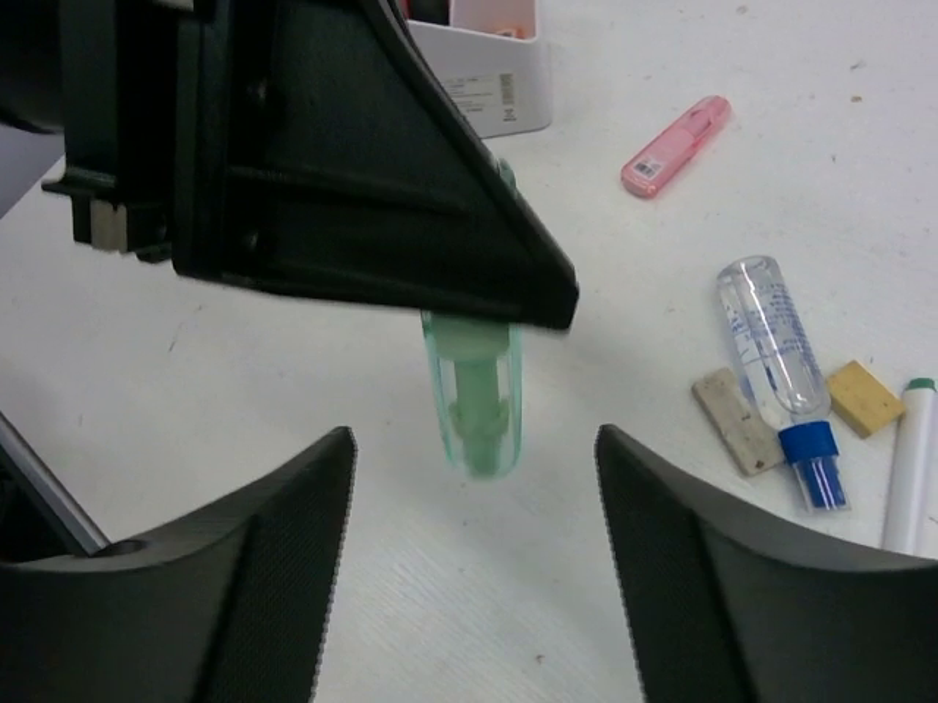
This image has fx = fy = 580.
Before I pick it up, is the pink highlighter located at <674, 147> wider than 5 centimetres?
No.

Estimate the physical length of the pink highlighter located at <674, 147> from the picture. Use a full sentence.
The overall length of the pink highlighter located at <674, 147> works out to 8.8 centimetres.

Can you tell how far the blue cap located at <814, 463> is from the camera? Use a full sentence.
The camera's distance to the blue cap located at <814, 463> comes out to 26.1 centimetres.

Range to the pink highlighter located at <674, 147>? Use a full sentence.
The estimated depth of the pink highlighter located at <674, 147> from the camera is 35.6 centimetres.

